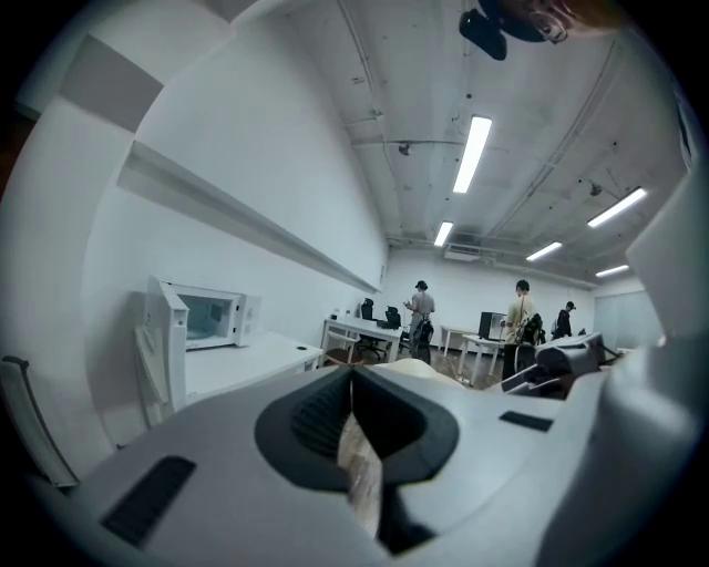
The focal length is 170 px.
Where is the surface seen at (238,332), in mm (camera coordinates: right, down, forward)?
(-518, 224, 655)

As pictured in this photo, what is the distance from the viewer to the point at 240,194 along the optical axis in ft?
2.428

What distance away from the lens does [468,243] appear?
12.551 ft

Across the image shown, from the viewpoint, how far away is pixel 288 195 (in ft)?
3.525

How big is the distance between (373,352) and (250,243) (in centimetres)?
317.1

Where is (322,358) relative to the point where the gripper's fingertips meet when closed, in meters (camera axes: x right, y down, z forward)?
(-0.418, 0.956, 2.009)

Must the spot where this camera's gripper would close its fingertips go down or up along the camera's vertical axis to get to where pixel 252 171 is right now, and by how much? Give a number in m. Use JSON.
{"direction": "up", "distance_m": 0.696}

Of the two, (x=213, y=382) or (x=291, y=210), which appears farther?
(x=291, y=210)

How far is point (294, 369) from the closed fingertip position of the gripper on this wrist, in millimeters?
758

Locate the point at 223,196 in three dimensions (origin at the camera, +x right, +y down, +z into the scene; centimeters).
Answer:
(-69.5, -46.5, 70.0)

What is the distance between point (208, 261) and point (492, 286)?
218.66 inches

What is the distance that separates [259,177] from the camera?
822 mm

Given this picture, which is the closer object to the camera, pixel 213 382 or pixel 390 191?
pixel 213 382

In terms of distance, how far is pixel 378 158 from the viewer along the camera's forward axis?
2.087m

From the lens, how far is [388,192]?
2.785 m

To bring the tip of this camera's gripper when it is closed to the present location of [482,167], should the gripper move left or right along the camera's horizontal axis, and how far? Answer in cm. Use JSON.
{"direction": "right", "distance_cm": 191.4}

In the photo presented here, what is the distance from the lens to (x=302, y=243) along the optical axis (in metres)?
1.381

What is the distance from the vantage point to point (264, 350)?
2.399 feet

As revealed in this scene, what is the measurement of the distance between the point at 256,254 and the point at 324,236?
70.4cm

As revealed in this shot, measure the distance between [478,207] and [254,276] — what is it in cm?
382.3

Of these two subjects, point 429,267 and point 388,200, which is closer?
point 388,200

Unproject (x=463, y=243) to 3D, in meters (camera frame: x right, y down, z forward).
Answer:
(2.884, -1.060, 3.856)

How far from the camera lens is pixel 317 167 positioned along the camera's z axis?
1314 millimetres

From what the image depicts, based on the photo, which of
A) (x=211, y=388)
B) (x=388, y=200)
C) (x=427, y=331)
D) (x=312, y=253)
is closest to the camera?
(x=211, y=388)

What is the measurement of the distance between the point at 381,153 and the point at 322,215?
1.437 m

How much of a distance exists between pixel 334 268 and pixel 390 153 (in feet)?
6.100

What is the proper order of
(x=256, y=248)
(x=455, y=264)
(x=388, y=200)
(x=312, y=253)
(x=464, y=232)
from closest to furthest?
(x=256, y=248), (x=312, y=253), (x=388, y=200), (x=464, y=232), (x=455, y=264)
